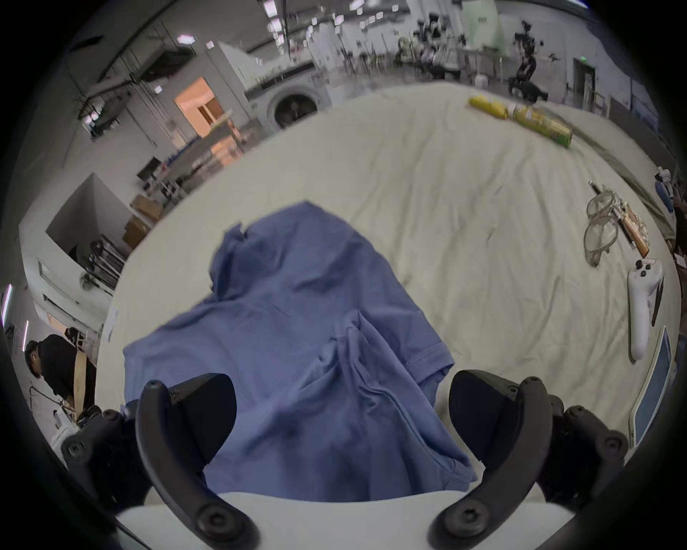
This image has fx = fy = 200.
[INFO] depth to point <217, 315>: 24.1 cm
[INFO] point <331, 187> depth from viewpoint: 30.2 cm
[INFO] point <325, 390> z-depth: 14.9 cm
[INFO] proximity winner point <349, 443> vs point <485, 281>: point <349, 443>
